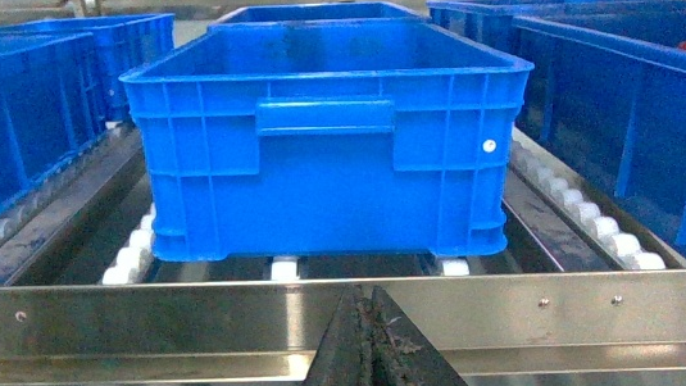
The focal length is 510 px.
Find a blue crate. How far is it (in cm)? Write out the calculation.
Pixel: (354, 137)
Endpoints: (144, 143), (509, 135)
Span in pixels = √((509 - 144)² + (143 - 135)²) = 365 px
Physical span ≈ 29.1 cm
Depth = focal length · physical span / span in pixels = 510 · 29.1 / 365 = 40.7 cm
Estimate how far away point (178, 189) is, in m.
0.419
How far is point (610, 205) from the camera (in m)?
0.583
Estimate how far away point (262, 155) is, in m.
0.412
